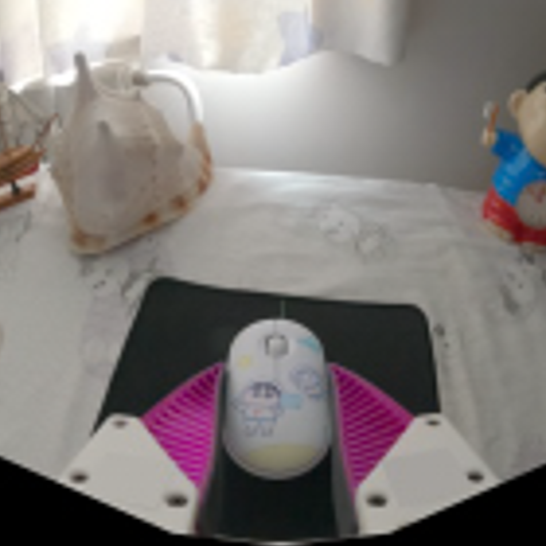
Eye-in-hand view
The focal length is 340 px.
Question: distance from camera to the point at (25, 321) in centimeters? Return JSON.
Answer: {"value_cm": 26}

Question: For this image, determine the depth of the point at (126, 193). Answer in centimeters. Return JSON.
Answer: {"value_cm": 31}

Question: In the actual world, the point at (56, 306) is how far from the point at (25, 321) in centimeters? Return JSON.
Answer: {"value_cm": 4}

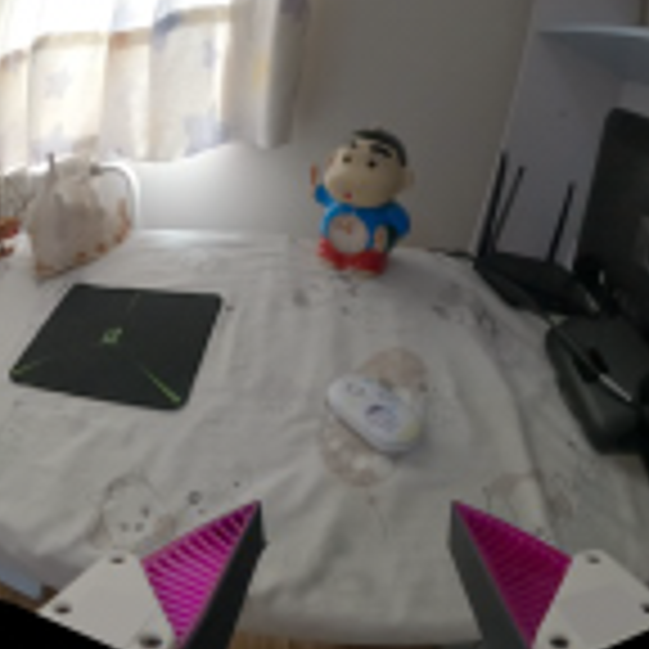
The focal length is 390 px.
Question: distance from camera to the point at (272, 615) in centimeters? Return JSON.
Answer: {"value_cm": 23}

Question: For this image, determine the depth of the point at (452, 448). Answer in centimeters. Return JSON.
Answer: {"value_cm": 37}

Question: In the actual world, the point at (353, 574) is how far from the point at (159, 615) in centimeters? Return JSON.
Answer: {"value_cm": 23}

